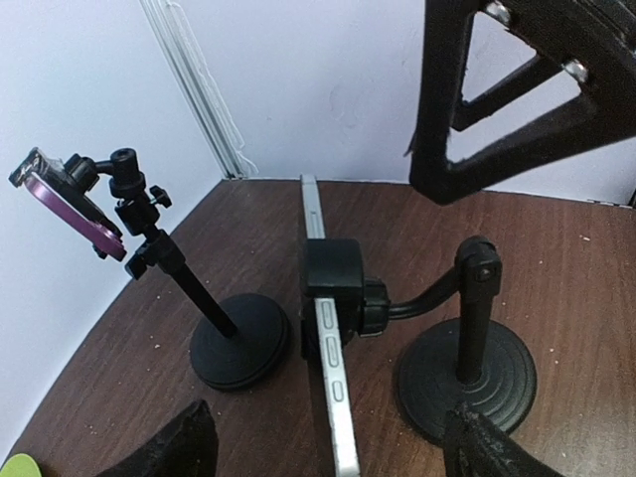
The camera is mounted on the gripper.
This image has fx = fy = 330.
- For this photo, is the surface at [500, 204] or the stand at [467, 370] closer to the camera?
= stand at [467, 370]
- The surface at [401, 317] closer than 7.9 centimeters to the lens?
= Nope.
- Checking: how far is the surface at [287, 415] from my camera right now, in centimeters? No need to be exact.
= 26
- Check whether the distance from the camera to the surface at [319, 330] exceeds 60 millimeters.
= Yep.
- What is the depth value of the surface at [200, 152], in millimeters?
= 597
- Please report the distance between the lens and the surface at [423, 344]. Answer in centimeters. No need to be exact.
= 26
